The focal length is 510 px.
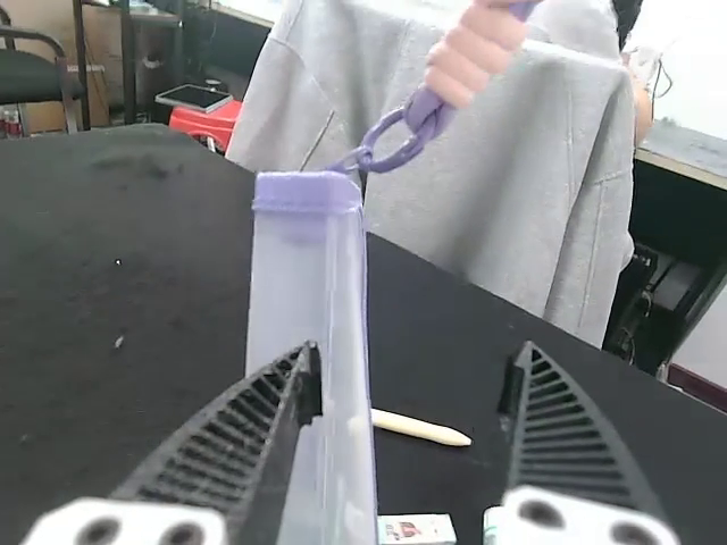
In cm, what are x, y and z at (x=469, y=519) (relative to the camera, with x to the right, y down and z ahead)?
(5.8, 14.7, 30.6)

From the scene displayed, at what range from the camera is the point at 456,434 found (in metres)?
0.349

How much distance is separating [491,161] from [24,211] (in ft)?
1.645

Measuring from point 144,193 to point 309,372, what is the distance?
46.8cm

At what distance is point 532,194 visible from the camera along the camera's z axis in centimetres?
62.5

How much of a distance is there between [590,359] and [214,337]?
321 mm

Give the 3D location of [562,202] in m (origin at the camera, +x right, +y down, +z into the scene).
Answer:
(0.228, -0.084, 0.614)

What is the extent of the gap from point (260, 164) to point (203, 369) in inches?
19.56

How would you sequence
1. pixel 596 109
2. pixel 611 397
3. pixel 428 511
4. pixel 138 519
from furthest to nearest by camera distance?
1. pixel 596 109
2. pixel 611 397
3. pixel 428 511
4. pixel 138 519

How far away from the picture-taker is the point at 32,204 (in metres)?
0.465

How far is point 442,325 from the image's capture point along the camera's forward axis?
451 millimetres

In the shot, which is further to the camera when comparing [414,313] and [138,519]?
[414,313]

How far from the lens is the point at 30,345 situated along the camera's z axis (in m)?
0.339

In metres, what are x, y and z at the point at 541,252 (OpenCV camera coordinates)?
(0.209, -0.025, 0.632)

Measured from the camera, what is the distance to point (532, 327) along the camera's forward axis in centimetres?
47.8

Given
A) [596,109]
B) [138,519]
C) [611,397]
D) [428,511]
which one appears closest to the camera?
[138,519]

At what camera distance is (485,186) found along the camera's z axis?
652 mm

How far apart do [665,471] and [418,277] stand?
0.836 ft

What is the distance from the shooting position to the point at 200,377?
34.8 cm

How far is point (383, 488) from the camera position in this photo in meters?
0.312

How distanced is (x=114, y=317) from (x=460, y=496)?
0.891 feet

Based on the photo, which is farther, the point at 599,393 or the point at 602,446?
the point at 599,393

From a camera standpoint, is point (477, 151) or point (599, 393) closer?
point (599, 393)
